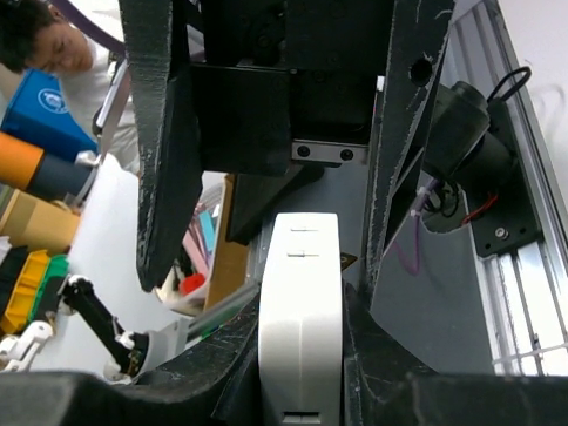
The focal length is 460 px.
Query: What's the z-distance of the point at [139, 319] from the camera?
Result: About 1.52 meters
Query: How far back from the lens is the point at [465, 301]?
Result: About 0.47 meters
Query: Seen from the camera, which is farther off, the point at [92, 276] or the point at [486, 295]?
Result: The point at [92, 276]
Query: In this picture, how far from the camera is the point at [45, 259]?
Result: About 2.18 meters
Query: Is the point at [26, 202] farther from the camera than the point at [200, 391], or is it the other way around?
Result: The point at [26, 202]
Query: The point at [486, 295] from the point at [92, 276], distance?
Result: About 1.90 meters
